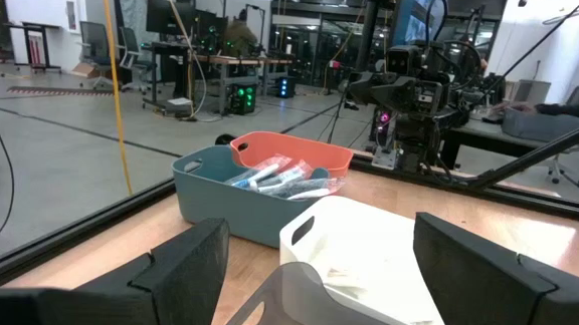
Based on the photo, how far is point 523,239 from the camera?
525 mm

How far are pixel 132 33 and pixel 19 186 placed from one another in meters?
3.130

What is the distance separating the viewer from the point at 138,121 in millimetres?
3842

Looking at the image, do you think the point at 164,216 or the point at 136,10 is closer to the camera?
the point at 164,216

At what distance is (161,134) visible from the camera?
11.327 ft

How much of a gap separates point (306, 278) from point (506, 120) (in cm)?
112.0

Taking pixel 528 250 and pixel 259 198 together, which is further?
pixel 528 250

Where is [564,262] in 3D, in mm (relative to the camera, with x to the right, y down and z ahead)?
(405, 147, 471)

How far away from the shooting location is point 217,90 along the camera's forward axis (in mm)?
4678

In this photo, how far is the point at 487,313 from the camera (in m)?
0.071

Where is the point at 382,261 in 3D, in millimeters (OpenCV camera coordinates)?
(108, 115, 377)

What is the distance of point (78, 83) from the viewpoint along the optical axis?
16.399 ft

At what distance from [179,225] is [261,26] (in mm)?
4902

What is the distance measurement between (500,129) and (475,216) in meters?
0.724

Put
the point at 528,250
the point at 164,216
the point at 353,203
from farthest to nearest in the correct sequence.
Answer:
the point at 528,250
the point at 164,216
the point at 353,203

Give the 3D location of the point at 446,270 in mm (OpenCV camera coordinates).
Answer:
(42, 29, 86)

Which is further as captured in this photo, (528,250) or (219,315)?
(528,250)

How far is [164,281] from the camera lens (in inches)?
2.45

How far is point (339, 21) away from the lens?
4745 millimetres

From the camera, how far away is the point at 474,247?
3.04 inches

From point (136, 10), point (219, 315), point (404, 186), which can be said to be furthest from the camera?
point (136, 10)

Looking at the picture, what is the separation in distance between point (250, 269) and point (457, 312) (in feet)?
1.030

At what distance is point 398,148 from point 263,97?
15.533ft
